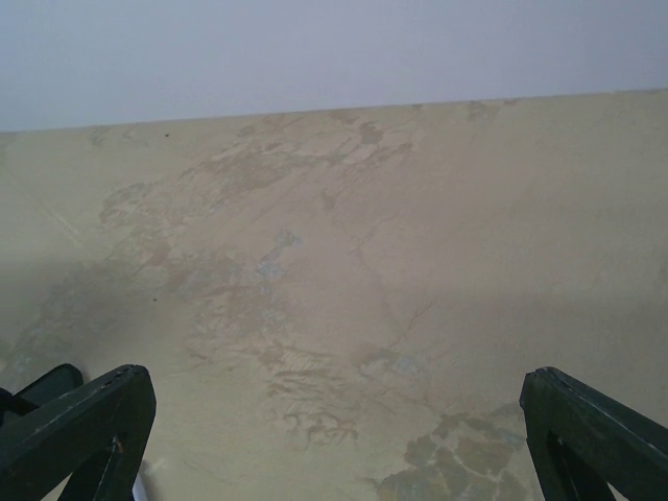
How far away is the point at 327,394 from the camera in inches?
11.26

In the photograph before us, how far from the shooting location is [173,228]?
45.1 centimetres

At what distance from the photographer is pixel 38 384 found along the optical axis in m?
0.340

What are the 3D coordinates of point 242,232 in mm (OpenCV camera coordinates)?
(-94, -16, 420)

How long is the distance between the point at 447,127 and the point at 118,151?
0.471m

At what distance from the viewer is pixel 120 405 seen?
0.083 m

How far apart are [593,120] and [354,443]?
15.07 inches

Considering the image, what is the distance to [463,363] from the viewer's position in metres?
0.277

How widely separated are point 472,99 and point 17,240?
0.587 m

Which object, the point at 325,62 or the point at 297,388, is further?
the point at 325,62

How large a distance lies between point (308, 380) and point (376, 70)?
36.7 cm

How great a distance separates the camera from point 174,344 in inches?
13.58

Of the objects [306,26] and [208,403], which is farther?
[306,26]

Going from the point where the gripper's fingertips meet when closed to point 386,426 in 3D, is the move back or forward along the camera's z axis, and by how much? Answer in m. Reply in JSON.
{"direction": "forward", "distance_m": 0.167}

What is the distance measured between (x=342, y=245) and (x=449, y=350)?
13.6cm

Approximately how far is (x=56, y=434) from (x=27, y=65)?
0.769 m

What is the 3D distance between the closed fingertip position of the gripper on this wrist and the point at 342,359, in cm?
21.0

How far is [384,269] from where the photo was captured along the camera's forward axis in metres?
0.346

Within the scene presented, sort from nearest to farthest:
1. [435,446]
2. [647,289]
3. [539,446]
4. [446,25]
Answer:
[539,446] → [435,446] → [647,289] → [446,25]

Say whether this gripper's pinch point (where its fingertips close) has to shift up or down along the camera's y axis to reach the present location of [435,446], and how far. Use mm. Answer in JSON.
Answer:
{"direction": "down", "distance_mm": 87}

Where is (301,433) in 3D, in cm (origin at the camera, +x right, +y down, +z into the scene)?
(-2.2, 12.4, 27.2)

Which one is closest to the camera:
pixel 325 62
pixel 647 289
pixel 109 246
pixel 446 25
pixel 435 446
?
pixel 435 446

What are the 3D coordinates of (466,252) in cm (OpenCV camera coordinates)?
(10.9, 0.3, 33.7)

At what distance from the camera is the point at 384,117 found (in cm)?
49.7

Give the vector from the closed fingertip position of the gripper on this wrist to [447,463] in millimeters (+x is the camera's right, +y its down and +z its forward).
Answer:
(66, 94, 144)

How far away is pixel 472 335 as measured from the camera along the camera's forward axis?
289 mm

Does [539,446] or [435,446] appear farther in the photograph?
[435,446]
